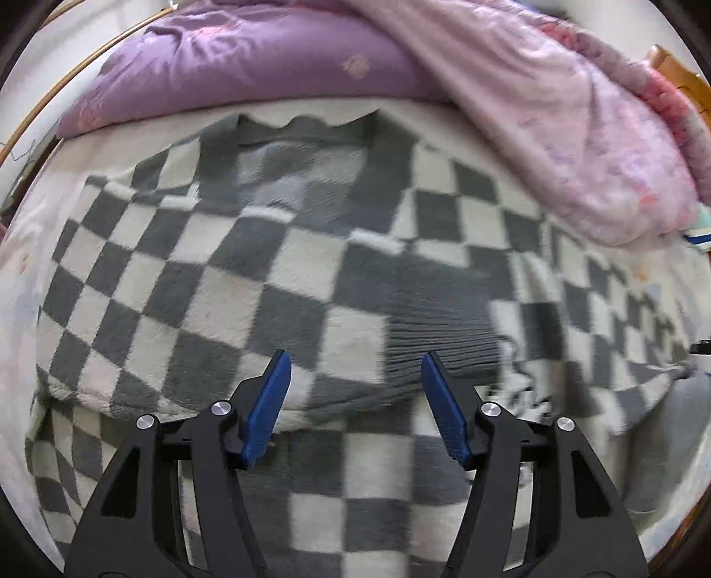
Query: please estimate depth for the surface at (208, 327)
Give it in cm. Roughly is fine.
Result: The camera is 14 centimetres from the surface at (208, 327).
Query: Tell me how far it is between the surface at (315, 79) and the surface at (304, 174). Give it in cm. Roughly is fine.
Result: My estimate is 14 centimetres.
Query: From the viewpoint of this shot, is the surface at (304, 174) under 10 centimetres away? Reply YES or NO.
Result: NO.
